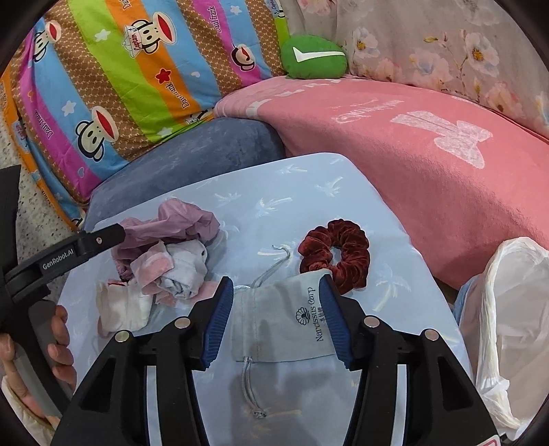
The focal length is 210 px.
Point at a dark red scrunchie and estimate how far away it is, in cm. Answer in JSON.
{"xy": [343, 234], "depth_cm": 21.3}
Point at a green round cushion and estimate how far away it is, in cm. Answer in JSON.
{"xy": [307, 56], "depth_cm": 81.1}
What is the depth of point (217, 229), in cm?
26.8
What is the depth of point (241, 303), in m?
0.207
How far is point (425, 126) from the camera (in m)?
0.314
